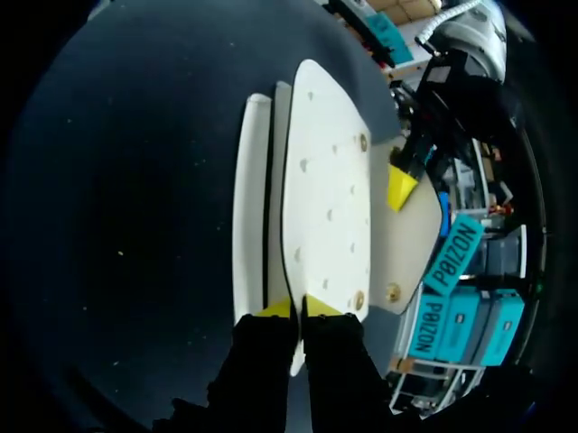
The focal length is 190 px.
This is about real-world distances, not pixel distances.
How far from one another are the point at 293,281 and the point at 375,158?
6.19 inches

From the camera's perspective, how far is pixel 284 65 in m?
0.16

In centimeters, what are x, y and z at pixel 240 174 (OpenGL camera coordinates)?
(-4.0, 3.5, -12.6)

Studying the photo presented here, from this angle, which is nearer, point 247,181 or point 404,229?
point 247,181

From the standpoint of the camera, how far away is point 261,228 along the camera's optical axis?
0.14 meters

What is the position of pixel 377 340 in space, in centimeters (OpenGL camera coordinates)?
(15.9, -23.5, -31.2)

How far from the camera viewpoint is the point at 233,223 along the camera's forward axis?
0.12m

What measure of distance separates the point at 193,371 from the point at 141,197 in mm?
119

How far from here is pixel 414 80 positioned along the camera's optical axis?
2.12 meters

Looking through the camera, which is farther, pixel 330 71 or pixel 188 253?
pixel 330 71

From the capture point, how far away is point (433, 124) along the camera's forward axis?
12.4 cm

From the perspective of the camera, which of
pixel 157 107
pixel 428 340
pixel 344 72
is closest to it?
pixel 157 107

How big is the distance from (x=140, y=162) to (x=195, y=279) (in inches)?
3.08

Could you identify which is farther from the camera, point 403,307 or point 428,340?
point 428,340

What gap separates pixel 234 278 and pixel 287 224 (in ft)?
0.20

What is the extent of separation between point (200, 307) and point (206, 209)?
62 mm

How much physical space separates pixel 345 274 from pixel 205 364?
0.13 m

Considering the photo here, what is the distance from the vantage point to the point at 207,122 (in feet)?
0.35

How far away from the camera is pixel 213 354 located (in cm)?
10.3

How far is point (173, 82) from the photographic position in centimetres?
8.5

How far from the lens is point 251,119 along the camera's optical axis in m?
0.13

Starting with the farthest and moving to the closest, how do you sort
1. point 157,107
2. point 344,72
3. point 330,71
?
point 344,72 → point 330,71 → point 157,107

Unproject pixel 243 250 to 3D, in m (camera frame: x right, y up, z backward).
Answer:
(-0.039, -0.018, -0.130)
